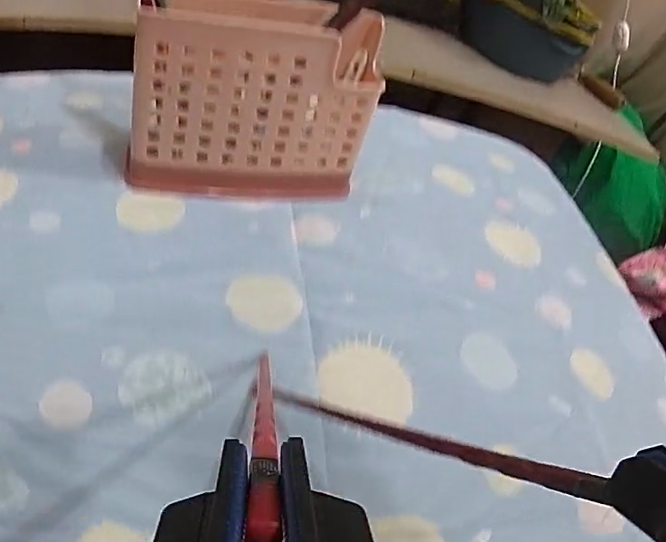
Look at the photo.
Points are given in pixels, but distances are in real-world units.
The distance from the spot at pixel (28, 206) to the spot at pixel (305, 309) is 22 centimetres.
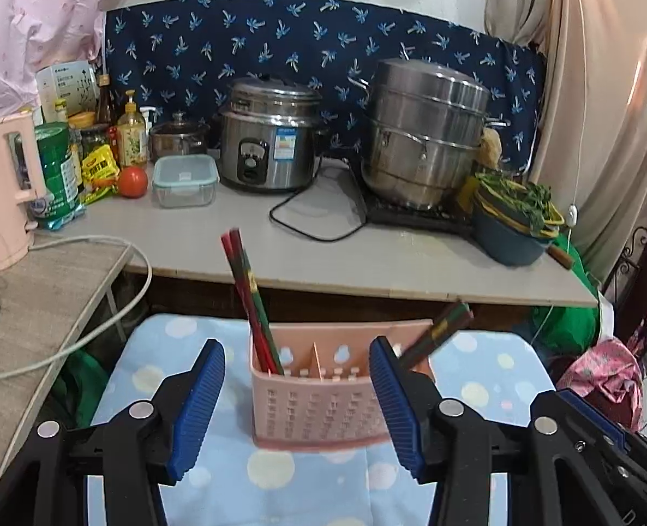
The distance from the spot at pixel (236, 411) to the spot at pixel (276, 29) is 95 centimetres.
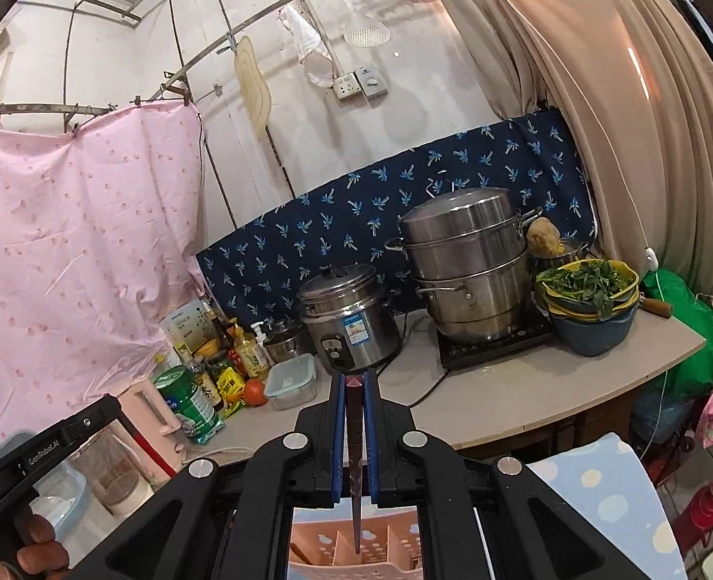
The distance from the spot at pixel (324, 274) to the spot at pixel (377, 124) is 58 centimetres.
